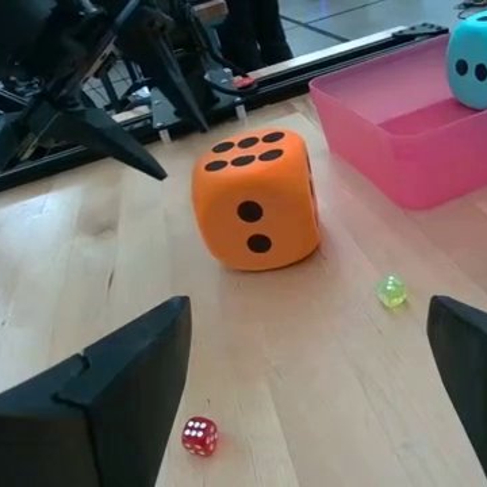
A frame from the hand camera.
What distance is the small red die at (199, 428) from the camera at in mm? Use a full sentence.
The distance between the lens and the small red die at (199, 428) is 218 millimeters.

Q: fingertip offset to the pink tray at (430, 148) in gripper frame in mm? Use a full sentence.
To land the fingertips on the pink tray at (430, 148), translate the gripper 100 millimeters to the right, 7 millimeters up and 219 millimeters forward.

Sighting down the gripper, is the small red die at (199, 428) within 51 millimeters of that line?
No

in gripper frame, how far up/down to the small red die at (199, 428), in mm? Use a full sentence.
The up/down move of the end effector in its own frame that lines it up with the small red die at (199, 428) is 109 millimeters down.

